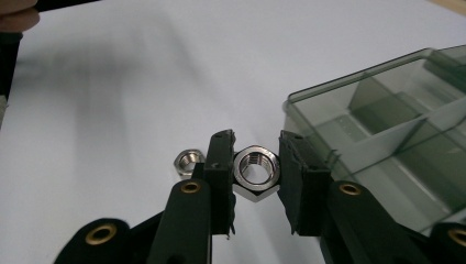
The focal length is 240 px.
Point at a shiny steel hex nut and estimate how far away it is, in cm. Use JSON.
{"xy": [191, 156], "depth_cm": 16.7}
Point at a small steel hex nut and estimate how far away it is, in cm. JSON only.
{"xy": [256, 155], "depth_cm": 10.3}
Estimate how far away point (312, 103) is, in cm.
16.4
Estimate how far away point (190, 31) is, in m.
0.30
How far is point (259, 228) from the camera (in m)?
0.14
